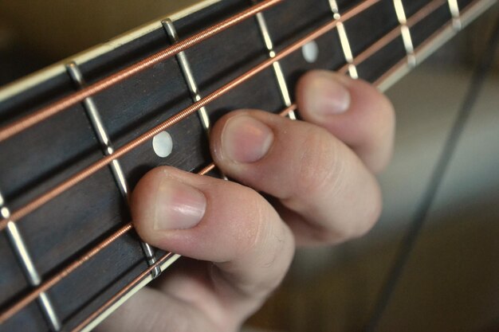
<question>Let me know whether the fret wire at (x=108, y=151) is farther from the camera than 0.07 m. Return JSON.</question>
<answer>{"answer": true}</answer>
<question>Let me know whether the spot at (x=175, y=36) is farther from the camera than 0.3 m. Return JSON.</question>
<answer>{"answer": false}</answer>
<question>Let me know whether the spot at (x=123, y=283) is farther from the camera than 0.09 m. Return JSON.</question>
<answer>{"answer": true}</answer>
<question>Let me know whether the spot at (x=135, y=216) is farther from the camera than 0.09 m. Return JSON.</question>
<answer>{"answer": true}</answer>
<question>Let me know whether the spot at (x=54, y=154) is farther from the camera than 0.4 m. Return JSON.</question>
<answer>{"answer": false}</answer>
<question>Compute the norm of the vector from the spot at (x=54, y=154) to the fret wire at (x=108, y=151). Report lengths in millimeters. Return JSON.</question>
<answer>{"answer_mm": 12}</answer>
